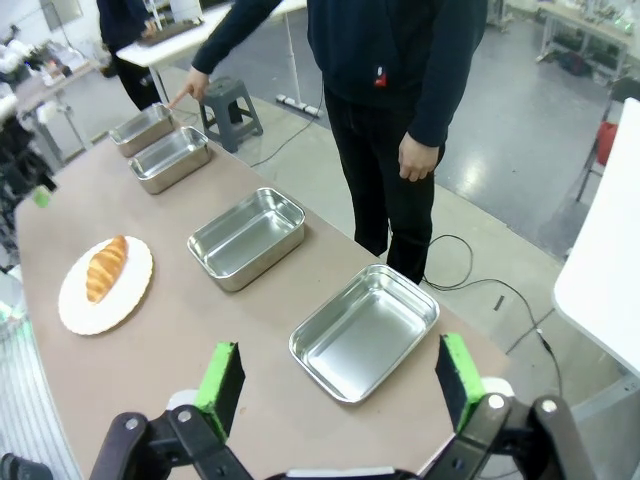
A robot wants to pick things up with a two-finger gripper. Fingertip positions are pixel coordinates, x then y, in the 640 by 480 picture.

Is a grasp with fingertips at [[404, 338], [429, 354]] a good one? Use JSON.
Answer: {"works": true}

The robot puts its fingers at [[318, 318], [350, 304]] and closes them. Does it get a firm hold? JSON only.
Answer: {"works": false, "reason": "too_narrow"}

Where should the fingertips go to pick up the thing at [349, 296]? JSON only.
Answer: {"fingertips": [[388, 306], [413, 279]]}

